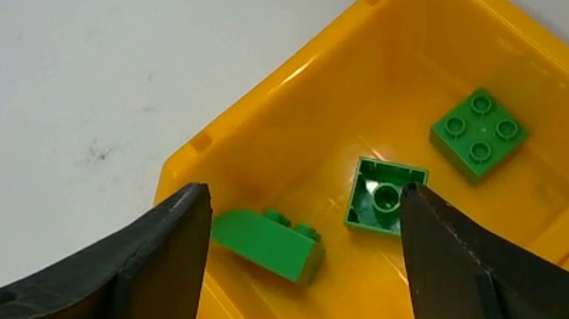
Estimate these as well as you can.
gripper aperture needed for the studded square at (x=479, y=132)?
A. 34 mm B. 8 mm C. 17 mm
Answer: A. 34 mm
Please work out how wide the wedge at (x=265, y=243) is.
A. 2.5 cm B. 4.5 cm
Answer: A. 2.5 cm
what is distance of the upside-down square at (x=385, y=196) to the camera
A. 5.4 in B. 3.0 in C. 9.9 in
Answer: C. 9.9 in
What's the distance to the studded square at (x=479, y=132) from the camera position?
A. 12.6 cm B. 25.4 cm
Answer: B. 25.4 cm
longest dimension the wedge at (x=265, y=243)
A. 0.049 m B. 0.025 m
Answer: A. 0.049 m
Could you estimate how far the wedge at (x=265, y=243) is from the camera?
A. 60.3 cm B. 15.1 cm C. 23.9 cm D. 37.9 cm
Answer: C. 23.9 cm
